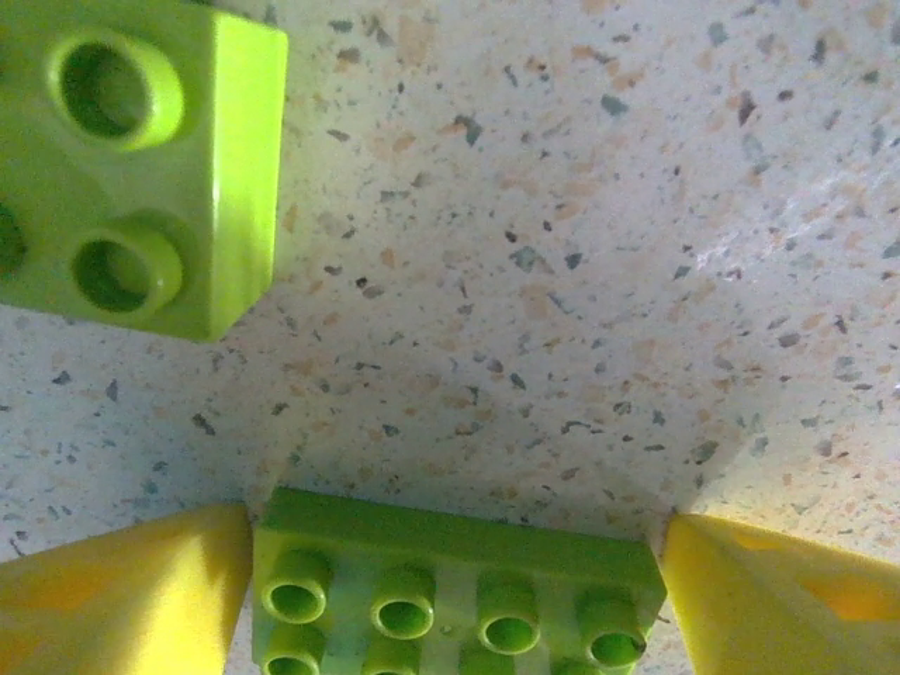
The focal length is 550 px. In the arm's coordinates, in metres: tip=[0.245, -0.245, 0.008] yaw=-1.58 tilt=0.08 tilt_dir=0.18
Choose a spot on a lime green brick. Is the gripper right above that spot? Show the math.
Lime green brick: at (450, 585)
Going straight down, the gripper lands at: (457, 537)
Offset right in the image: about -0.001 m
Offset up in the image: about 0.000 m
Image right, in the arm's axes = (cos(yaw), sin(yaw)) = (cos(-1.58), sin(-1.58)) = (-0.009, -1.000)
Image up, in the arm's axes = (-sin(yaw), cos(yaw)) = (1.000, -0.009)
Move = offset right * image right + offset up * image up = -0.001 * (-0.009, -1.000) + 0.000 * (1.000, -0.009) = (0.000, 0.001) m
New position = tip + move = (0.245, -0.245) + (0.000, 0.001) = (0.245, -0.244) m
Length of the move = sqrt(0.000^2 + 0.001^2) = 0.001 m
Lined up (within 0.02 m)? 0.001 < 0.02, so yes
